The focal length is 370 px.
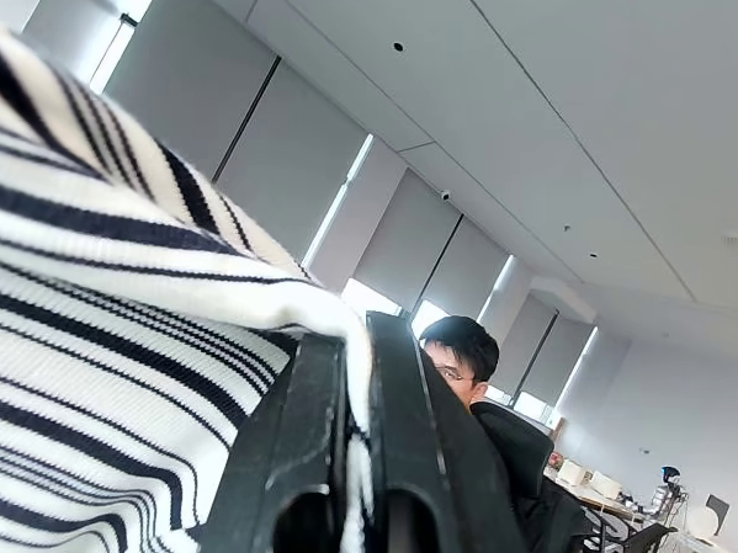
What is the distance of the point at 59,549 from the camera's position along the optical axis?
97 mm

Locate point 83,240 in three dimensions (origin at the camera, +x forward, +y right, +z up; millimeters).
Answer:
(76, -58, 7)

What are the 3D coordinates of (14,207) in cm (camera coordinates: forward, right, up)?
(7.3, -7.0, 1.4)

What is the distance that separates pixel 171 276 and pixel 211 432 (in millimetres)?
48

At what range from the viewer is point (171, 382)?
0.09 metres

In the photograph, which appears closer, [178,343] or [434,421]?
[434,421]

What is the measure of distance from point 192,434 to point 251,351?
0.095 ft

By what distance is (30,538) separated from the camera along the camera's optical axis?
0.303ft

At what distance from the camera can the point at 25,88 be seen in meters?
0.08

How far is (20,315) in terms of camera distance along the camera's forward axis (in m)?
0.08

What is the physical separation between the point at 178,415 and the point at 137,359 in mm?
19

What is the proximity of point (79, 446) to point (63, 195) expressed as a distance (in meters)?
0.06

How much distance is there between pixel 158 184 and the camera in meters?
0.08

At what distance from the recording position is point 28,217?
74mm

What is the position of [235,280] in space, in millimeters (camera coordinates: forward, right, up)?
(78, -28, -1)

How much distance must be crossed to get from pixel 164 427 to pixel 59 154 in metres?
0.07

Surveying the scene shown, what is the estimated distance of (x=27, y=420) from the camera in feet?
0.28

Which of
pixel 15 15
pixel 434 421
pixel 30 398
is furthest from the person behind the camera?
pixel 15 15

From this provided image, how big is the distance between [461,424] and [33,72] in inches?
4.32

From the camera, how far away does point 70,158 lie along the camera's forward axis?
3.06 inches

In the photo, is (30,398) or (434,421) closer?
(434,421)

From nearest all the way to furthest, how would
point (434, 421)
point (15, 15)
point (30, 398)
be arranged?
point (434, 421) → point (30, 398) → point (15, 15)
